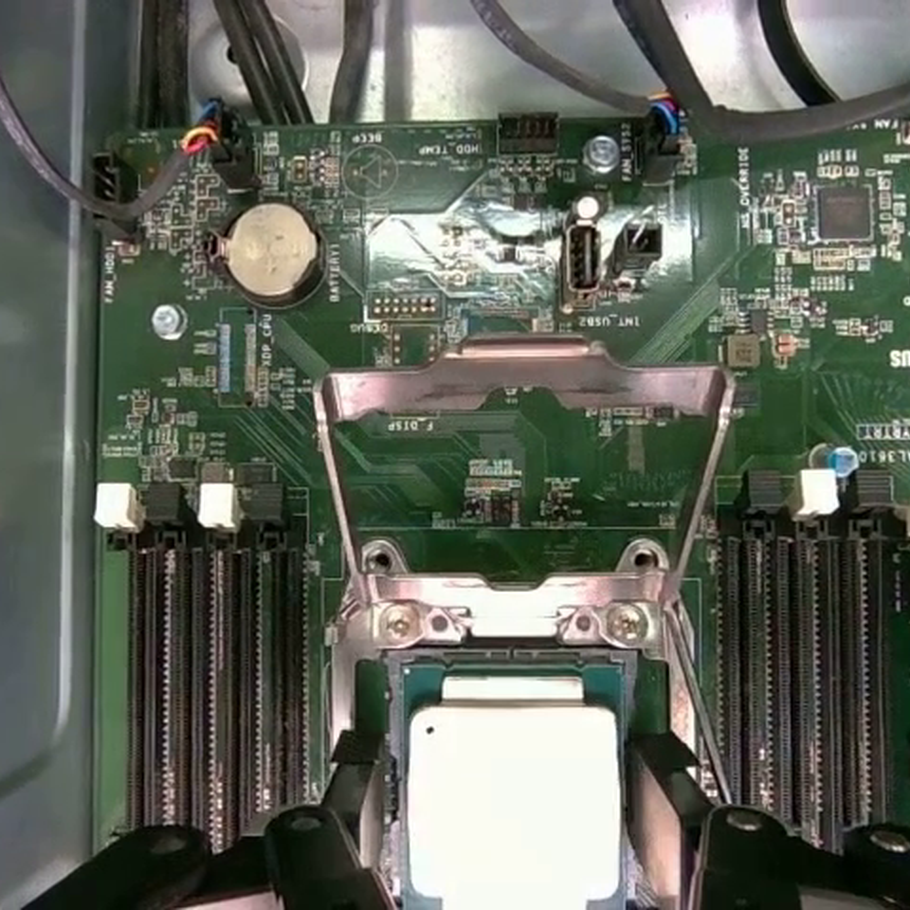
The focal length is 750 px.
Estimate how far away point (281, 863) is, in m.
0.092
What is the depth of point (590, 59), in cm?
17.8
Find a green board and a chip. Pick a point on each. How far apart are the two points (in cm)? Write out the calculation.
Green board: at (804, 247), depth ≈ 16.0 cm
Chip: at (842, 207), depth ≈ 16.0 cm
Difference in the image plane ≈ 1.2 cm
Depth difference = 16.0 − 16.0 = 0.0 cm
Straight-line distance = √(difference in the image plane² + depth difference²) = √(1.2² + 0.0²) = 1.2 cm
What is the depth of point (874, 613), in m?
0.151
